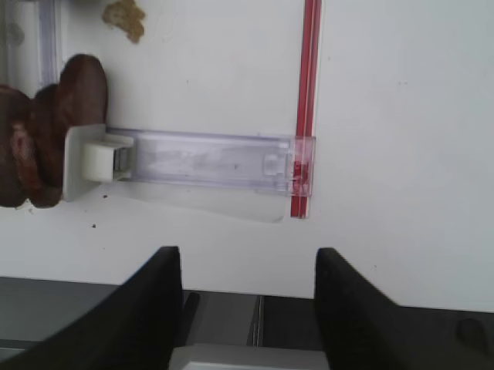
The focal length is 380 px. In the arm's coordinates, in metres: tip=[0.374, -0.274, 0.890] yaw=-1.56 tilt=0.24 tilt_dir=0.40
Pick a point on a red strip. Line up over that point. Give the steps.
Red strip: pixel (304, 119)
Going straight down, the gripper lands at: (265, 191)
Error right in the picture: about 0.024 m
Error up in the picture: about 0.048 m
Picture right, in the arm's axes = (cos(yaw), sin(yaw)) = (cos(-1.56), sin(-1.56)) = (0.011, -1.000)
Picture up, in the arm's axes = (-sin(yaw), cos(yaw)) = (1.000, 0.011)
Move = error right * picture right + error up * picture up = 0.024 * (0.011, -1.000) + 0.048 * (1.000, 0.011) = (0.048, -0.023) m
Target = tip + move = (0.374, -0.274) + (0.048, -0.023) = (0.422, -0.297) m
Distance to move = sqrt(0.048^2 + (-0.023)^2) = 0.053 m
Lined up before moving (within 0.02 m)? 0.053 >= 0.02, so no
